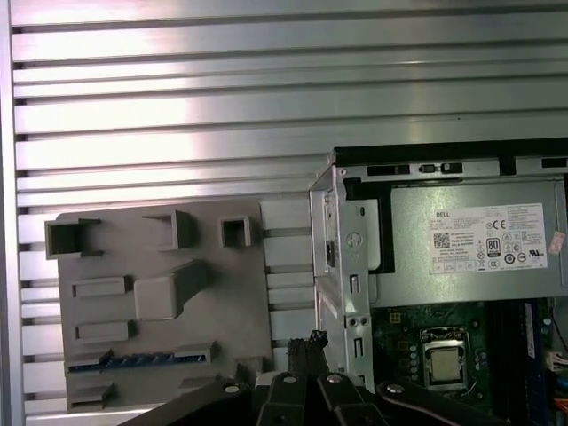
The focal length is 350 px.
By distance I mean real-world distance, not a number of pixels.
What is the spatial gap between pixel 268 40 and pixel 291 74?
0.046m

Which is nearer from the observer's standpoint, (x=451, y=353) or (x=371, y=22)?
(x=451, y=353)

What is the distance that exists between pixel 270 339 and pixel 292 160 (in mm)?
193

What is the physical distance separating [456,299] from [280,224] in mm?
199

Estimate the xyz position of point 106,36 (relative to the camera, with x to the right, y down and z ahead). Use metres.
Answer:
(-0.195, -0.200, 0.384)

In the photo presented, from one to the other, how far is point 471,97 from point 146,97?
361mm

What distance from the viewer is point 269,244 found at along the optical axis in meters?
0.380

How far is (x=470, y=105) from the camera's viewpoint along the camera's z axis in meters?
0.391

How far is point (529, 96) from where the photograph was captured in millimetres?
392

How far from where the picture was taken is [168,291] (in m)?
0.233

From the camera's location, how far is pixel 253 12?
1.270 ft

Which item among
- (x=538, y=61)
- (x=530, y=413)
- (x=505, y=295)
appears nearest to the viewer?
(x=505, y=295)

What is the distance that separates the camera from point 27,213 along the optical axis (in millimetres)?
379

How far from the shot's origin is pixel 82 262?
36.9 centimetres

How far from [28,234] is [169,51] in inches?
9.93

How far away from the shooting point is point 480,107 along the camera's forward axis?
39.1 cm

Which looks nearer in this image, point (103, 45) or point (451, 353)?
point (451, 353)

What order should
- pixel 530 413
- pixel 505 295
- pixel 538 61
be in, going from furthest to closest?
pixel 538 61
pixel 530 413
pixel 505 295

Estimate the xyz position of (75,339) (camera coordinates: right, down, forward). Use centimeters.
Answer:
(-21.1, 12.4, 35.4)

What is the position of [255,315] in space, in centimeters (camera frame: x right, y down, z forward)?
(-2.9, 10.3, 37.2)

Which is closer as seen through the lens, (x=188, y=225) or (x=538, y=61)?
(x=188, y=225)

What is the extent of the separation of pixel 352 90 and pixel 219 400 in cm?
35.9

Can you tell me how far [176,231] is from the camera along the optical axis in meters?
0.334
